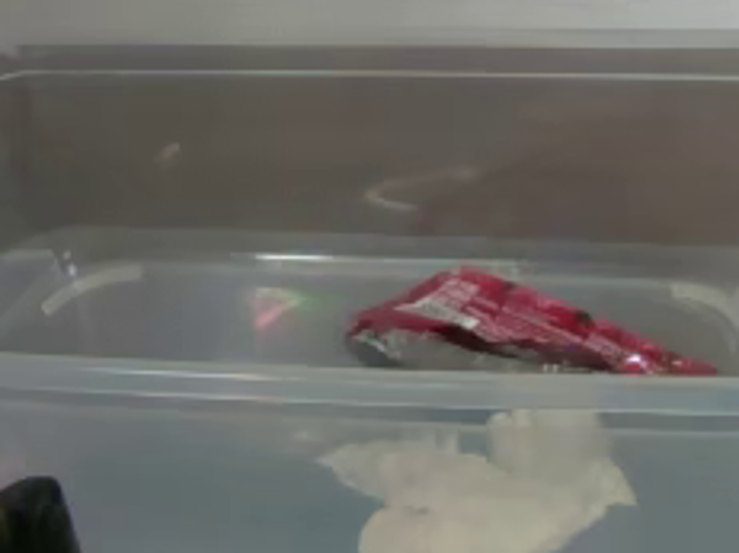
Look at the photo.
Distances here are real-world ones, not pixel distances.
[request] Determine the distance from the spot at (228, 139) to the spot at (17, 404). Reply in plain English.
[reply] The 3D distance between the spot at (228, 139) and the spot at (17, 404) comes to 18.9cm.
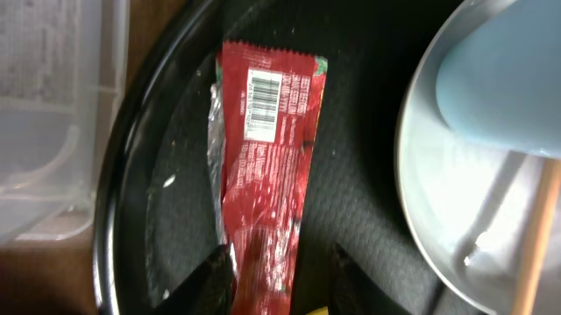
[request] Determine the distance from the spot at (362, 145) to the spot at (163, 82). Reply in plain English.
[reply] The 3D distance between the spot at (362, 145) and the spot at (163, 82) comes to 10.4cm.
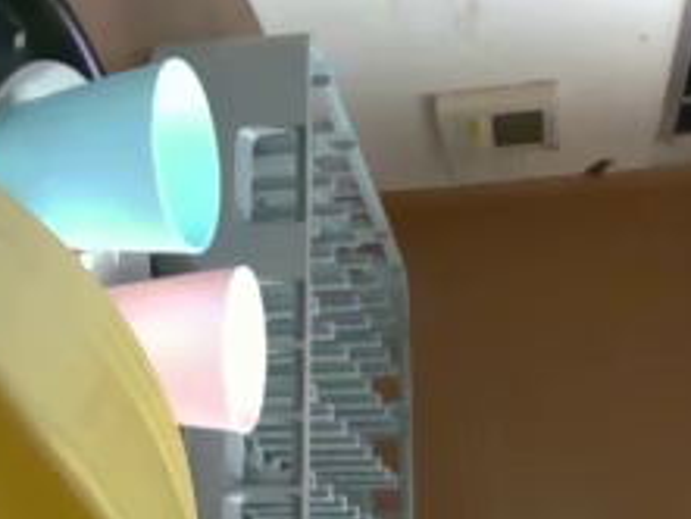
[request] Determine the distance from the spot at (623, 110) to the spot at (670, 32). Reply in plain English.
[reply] The 3D distance between the spot at (623, 110) and the spot at (670, 32) comes to 14.6cm.
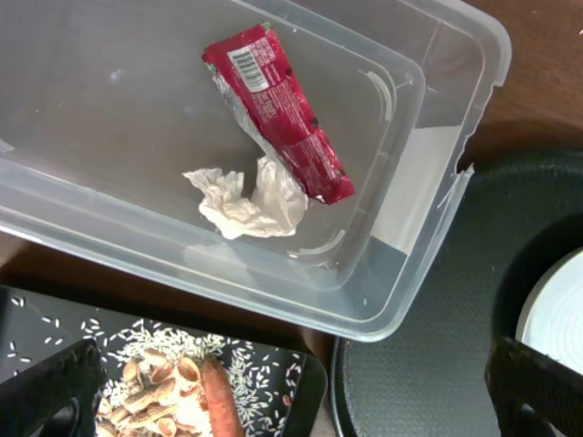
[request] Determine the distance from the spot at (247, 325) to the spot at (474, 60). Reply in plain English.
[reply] The 3D distance between the spot at (247, 325) and the spot at (474, 60) comes to 24.5cm.
